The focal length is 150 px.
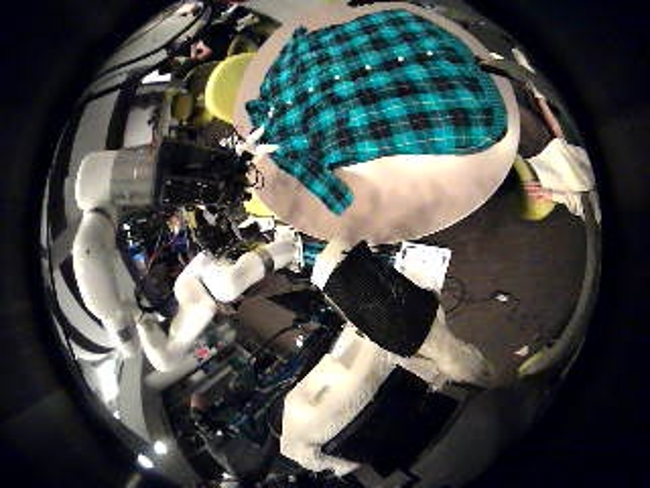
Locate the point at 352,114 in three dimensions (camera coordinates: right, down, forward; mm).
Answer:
(72, -278, 275)

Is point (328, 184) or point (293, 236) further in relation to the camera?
point (293, 236)

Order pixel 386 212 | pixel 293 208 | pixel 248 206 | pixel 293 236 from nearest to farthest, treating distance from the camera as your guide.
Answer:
1. pixel 386 212
2. pixel 293 208
3. pixel 293 236
4. pixel 248 206

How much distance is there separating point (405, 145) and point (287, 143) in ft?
0.97

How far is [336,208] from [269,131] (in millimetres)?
318

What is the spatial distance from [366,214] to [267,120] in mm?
419

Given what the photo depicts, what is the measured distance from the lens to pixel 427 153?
23.3 cm

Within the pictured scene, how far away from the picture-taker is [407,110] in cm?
22.0

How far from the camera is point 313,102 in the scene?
1.002ft

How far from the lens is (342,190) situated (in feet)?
1.13

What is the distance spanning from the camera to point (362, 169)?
1.041 ft

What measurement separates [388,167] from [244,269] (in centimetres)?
44.1

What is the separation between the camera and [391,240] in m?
0.33

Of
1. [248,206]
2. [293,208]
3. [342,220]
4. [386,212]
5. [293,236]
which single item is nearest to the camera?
[386,212]

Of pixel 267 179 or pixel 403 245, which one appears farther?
pixel 267 179

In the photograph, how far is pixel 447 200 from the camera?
0.24 m

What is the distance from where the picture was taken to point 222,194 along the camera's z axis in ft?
0.60

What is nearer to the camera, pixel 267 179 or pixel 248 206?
pixel 267 179

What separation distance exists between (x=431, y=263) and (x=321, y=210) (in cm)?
31.9

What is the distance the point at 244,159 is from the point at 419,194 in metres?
0.33

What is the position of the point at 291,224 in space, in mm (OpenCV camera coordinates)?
(-91, -49, 479)

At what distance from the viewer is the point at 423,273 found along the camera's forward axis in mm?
317

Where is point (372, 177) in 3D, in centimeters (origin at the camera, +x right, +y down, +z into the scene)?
(11.6, -13.7, 31.2)
